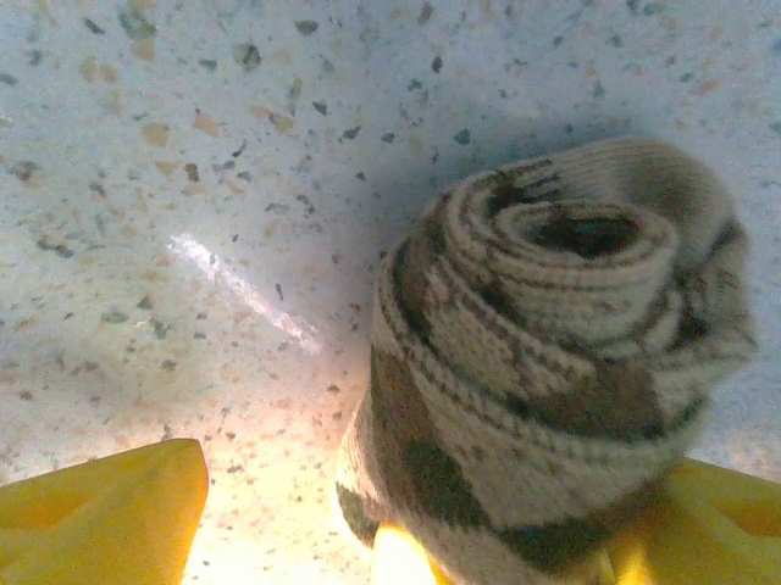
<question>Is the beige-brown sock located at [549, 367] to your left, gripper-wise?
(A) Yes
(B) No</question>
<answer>(B)</answer>
